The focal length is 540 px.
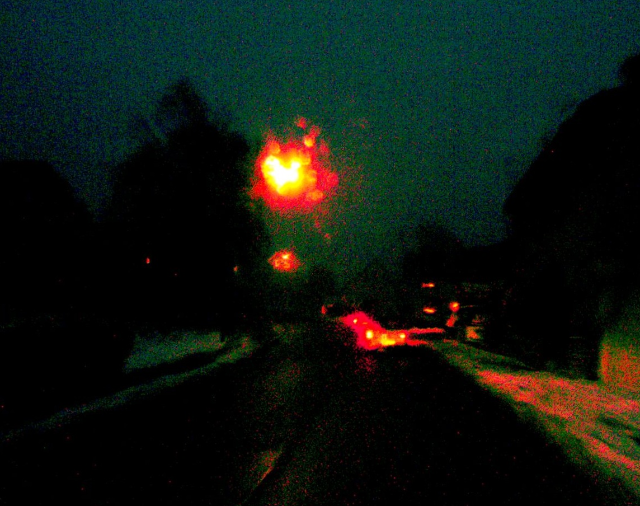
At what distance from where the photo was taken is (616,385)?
30.7 ft

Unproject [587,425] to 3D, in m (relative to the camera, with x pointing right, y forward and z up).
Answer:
(3.38, 6.31, -2.16)

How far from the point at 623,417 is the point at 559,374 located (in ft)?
15.8

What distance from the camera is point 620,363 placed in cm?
960

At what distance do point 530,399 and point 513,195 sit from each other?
15.2 meters

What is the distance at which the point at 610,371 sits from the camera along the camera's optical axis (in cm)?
1005

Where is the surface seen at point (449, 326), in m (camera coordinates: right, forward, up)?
(6.93, 28.61, -3.86)

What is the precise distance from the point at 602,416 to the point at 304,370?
9011 mm

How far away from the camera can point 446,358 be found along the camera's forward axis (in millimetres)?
16558

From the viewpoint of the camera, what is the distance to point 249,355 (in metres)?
19.3

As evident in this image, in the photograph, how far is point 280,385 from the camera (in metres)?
12.1

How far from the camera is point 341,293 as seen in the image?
242 ft

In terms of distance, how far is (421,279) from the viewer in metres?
58.6

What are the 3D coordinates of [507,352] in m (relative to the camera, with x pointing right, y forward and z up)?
(5.96, 16.56, -3.12)

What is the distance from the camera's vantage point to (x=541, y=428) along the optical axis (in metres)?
6.31

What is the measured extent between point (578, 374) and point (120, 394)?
8.75 m
